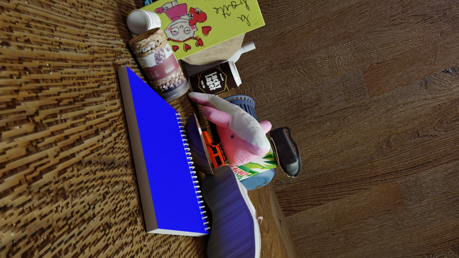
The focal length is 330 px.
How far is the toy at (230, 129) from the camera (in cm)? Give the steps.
Edges: (194, 92), (239, 166)
Real size ≈ 19.8 cm
Apparent size = √((239 − 194)² + (166 − 92)²) = 87 px
Depth = focal length × real size ÷ apparent size = 330 × 19.8 ÷ 87 = 75.1 cm
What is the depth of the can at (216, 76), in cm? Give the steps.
Edges: (188, 80), (240, 78)
Real size ≈ 13.6 cm
Apparent size = √((240 − 188)² + (80 − 78)²) = 52 px
Depth = focal length × real size ÷ apparent size = 330 × 13.6 ÷ 52 = 86.3 cm
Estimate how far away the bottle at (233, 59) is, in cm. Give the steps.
Edges: (186, 70), (255, 48)
Real size ≈ 20.0 cm
Apparent size = √((255 − 186)² + (70 − 48)²) = 72 px
Depth = focal length × real size ÷ apparent size = 330 × 20.0 ÷ 72 = 91.7 cm
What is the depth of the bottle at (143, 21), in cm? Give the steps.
Edges: (127, 27), (158, 16)
Real size ≈ 5.8 cm
Apparent size = √((158 − 127)² + (27 − 16)²) = 33 px
Depth = focal length × real size ÷ apparent size = 330 × 5.8 ÷ 33 = 58.0 cm
